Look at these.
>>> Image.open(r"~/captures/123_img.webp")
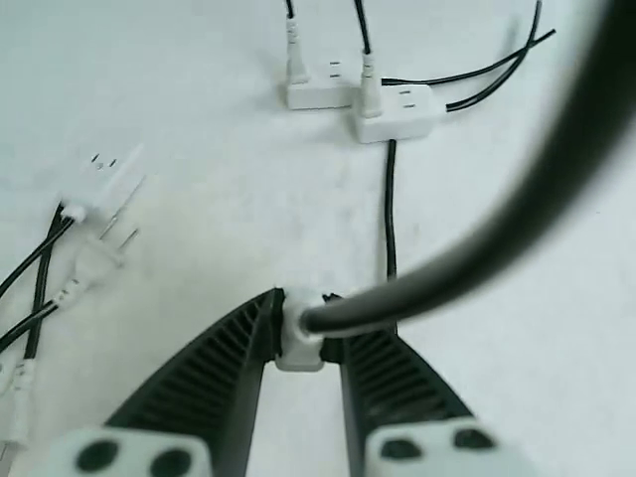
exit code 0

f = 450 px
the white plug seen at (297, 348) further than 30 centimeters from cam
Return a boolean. False
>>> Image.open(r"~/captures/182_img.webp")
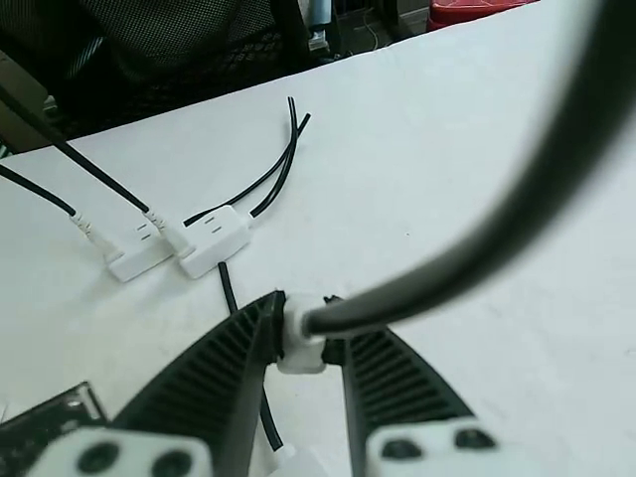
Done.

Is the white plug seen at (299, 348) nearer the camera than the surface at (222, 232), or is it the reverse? white plug seen at (299, 348)
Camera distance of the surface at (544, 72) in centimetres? 32.1
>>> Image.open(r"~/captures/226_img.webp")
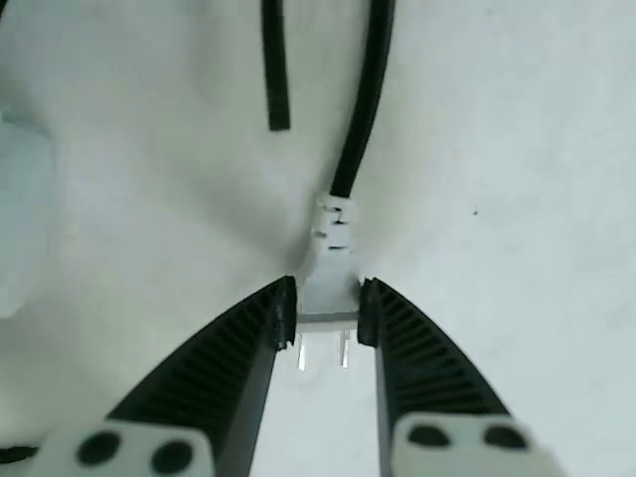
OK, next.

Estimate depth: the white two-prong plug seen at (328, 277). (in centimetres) 12.5
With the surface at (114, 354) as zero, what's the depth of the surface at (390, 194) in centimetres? -3.2
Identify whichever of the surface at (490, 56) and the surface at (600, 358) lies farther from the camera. surface at (600, 358)
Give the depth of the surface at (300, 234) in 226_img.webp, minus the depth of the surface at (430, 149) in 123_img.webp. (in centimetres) -14.1
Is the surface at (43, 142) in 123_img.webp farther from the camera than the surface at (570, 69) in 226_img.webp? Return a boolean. True
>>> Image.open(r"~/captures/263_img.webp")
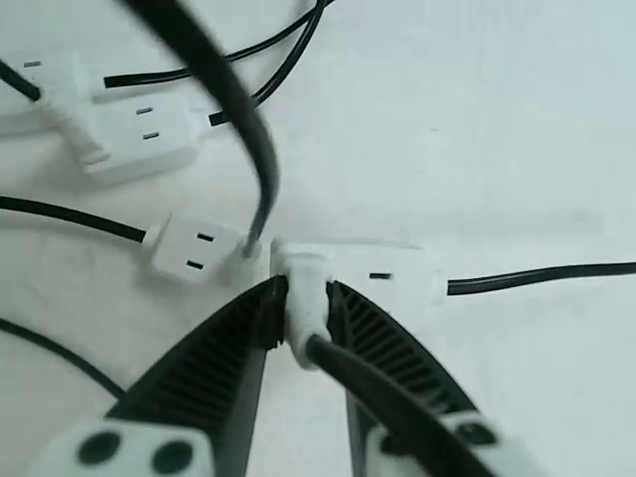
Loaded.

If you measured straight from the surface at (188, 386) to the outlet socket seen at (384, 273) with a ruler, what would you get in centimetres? 8.9
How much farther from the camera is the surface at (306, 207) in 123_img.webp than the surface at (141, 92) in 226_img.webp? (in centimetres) 14.5
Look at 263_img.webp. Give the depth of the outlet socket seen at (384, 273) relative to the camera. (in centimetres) 16.2
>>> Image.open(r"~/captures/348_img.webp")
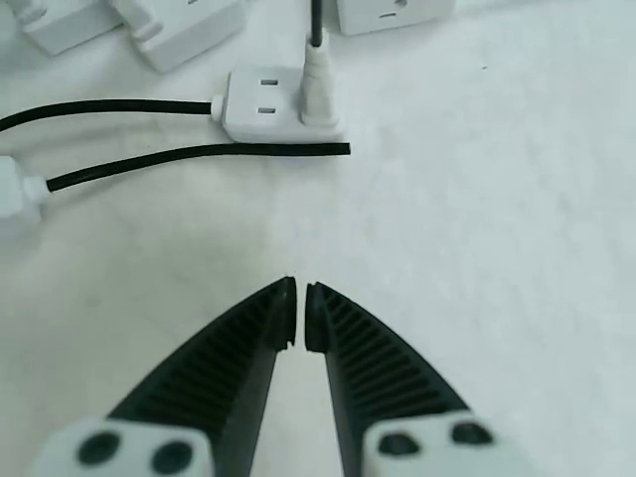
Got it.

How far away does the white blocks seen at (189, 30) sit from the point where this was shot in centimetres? 18.7
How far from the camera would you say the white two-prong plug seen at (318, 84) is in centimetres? 15.0
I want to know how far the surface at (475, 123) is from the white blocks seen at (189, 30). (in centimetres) 12.4
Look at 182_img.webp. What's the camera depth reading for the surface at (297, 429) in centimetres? 22.1
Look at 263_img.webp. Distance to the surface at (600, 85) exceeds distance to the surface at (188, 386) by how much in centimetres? 15.5
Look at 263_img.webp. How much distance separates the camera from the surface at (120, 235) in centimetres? 19.8
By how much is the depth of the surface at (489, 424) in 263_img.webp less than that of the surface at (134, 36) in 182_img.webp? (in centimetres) 47.0
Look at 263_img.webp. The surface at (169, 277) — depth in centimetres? 18.9
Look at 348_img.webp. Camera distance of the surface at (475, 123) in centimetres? 18.5
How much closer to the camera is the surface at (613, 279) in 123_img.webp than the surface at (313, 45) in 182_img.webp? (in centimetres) 36.5
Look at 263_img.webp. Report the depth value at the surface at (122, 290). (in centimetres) 20.3
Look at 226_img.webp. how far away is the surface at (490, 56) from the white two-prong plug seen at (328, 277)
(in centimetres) 6.8
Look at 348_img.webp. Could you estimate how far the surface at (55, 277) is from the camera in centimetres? 19.9
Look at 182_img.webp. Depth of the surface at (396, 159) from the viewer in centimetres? 30.9
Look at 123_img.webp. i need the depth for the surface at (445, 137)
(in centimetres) 27.4
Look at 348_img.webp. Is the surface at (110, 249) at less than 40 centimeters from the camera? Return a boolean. True
